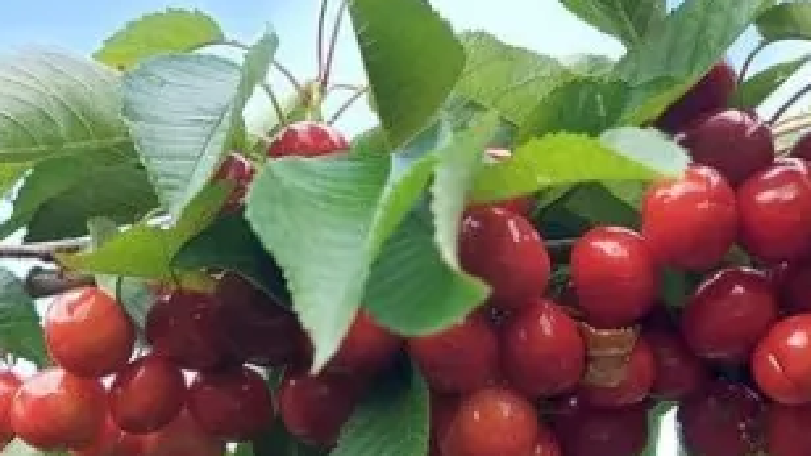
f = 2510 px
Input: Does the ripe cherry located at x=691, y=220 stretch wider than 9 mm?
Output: yes
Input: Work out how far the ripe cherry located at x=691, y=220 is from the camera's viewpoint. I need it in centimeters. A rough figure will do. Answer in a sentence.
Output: The distance from the camera to the ripe cherry located at x=691, y=220 is 53 cm.
